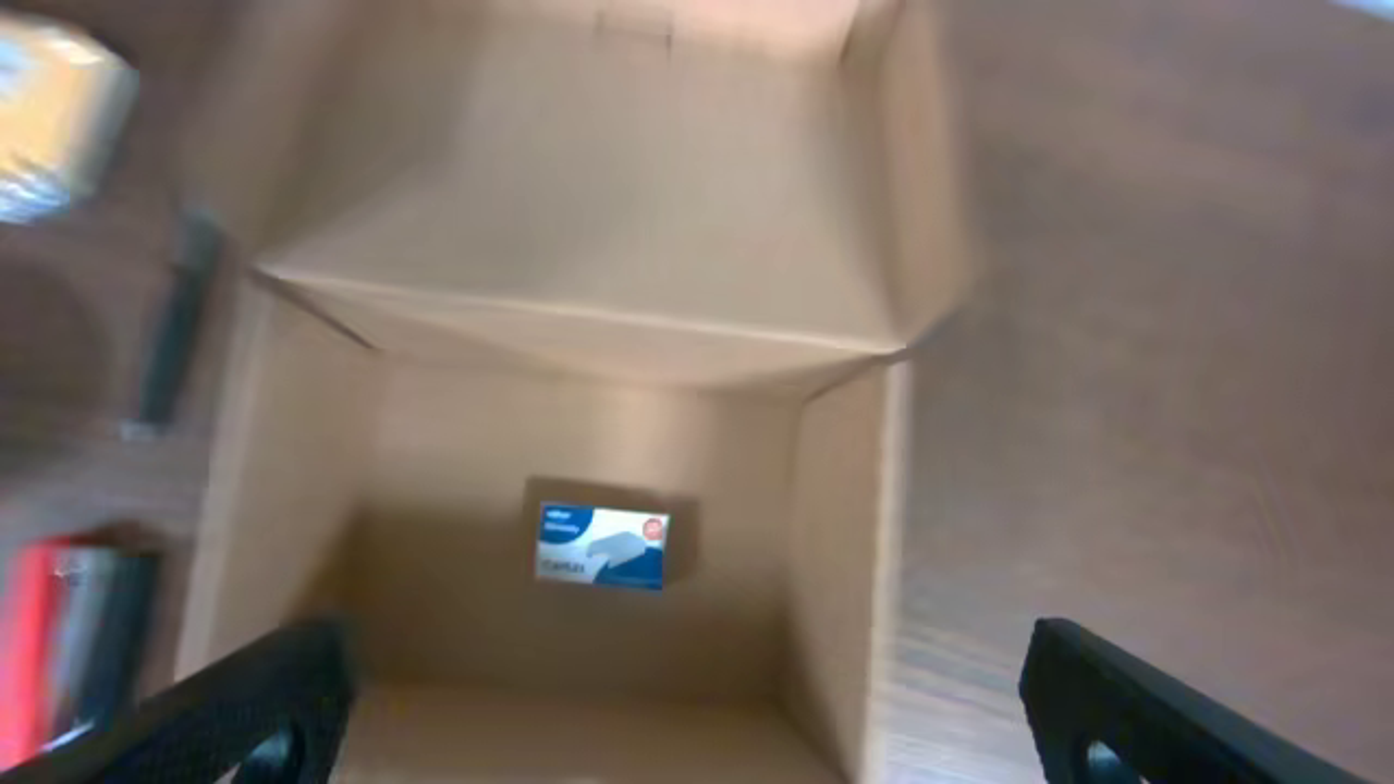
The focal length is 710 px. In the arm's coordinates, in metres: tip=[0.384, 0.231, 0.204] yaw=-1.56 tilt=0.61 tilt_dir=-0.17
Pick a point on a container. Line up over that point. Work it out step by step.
Container: pixel (589, 260)
Where the gripper would land: (633, 554)
Error right in the picture ≈ -0.019 m
Error up in the picture ≈ 0.098 m
Picture right, in the arm's axes = (cos(yaw), sin(yaw)) = (cos(-1.56), sin(-1.56)) = (0.011, -1.000)
Picture up, in the arm's axes = (-sin(yaw), cos(yaw)) = (1.000, 0.011)
Move = error right × picture right + error up × picture up = -0.019 × (0.011, -1.000) + 0.098 × (1.000, 0.011) = (0.098, 0.020) m
New position = tip + move = (0.384, 0.231) + (0.098, 0.020) = (0.482, 0.251) m
Length of the move = √(0.098² + 0.020²) = 0.100 m
Lined up before the move (within 0.02 m)? 0.100 ≥ 0.02, so no
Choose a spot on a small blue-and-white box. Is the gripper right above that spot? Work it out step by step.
Small blue-and-white box: pixel (604, 543)
Where the gripper would land: (633, 554)
Error right in the picture ≈ -0.012 m
Error up in the picture ≈ 0.004 m
Picture right, in the arm's axes = (cos(yaw), sin(yaw)) = (cos(-1.56), sin(-1.56)) = (0.011, -1.000)
Picture up, in the arm's axes = (-sin(yaw), cos(yaw)) = (1.000, 0.011)
Move = error right × picture right + error up × picture up = -0.012 × (0.011, -1.000) + 0.004 × (1.000, 0.011) = (0.004, 0.012) m
New position = tip + move = (0.384, 0.231) + (0.004, 0.012) = (0.388, 0.243) m
Length of the move = √(0.004² + 0.012²) = 0.013 m
Lined up (within 0.02 m)? 0.013 < 0.02, so yes
